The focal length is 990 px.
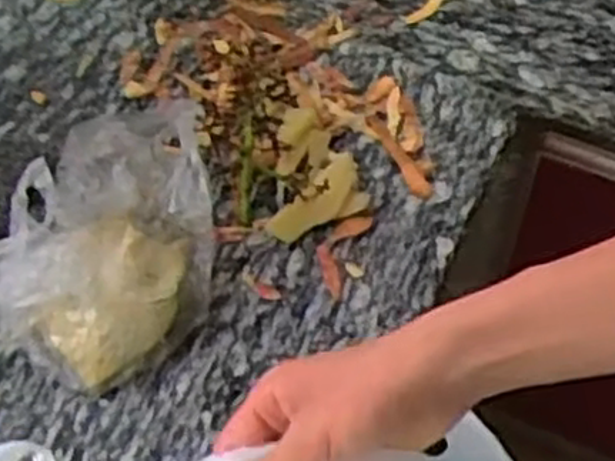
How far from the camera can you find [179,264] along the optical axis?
2.207 ft

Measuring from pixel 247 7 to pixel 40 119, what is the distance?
19.3 centimetres

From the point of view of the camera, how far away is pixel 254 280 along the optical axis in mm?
693

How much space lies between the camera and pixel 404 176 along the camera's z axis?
73.6 centimetres

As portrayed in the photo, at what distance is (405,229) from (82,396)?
246mm

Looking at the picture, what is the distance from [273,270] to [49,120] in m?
0.216

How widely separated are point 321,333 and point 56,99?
288 millimetres

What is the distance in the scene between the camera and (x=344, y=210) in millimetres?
715

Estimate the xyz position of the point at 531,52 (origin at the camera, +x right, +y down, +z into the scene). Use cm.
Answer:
(18.5, -14.7, 79.8)

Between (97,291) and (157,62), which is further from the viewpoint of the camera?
(157,62)

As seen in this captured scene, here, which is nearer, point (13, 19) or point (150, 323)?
point (150, 323)

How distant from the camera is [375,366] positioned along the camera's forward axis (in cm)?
45.6

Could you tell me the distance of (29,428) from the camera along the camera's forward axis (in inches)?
25.13

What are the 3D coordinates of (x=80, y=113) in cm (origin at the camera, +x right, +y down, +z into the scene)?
(-17.3, -9.0, 76.9)

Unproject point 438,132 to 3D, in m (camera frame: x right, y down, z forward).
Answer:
(0.102, -0.076, 0.759)

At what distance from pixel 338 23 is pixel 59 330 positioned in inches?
13.61

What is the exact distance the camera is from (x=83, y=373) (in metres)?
0.641

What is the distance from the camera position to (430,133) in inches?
29.89

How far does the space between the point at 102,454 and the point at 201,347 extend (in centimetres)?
9.1

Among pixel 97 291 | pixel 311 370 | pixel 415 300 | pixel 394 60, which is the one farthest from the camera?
pixel 394 60

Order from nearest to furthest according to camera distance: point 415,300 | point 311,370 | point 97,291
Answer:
point 311,370, point 97,291, point 415,300

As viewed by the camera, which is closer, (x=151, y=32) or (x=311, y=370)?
(x=311, y=370)

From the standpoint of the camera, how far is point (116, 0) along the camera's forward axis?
838mm
